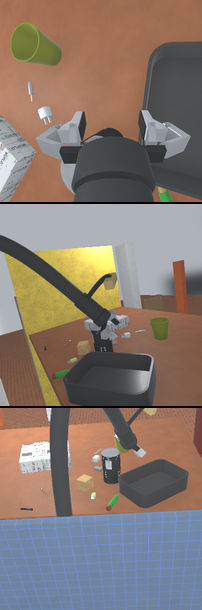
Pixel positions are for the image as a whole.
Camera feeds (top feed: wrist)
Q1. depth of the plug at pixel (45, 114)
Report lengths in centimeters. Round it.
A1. Estimated at 32 cm.

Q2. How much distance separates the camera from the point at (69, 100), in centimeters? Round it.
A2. 32 cm from the camera.

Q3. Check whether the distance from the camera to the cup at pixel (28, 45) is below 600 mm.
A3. yes

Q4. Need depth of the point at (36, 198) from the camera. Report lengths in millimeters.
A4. It's roughly 356 mm from the lens.

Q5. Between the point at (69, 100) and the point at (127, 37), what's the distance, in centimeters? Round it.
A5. Estimated: 19 cm.

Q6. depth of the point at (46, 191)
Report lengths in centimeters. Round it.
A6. 34 cm from the camera.

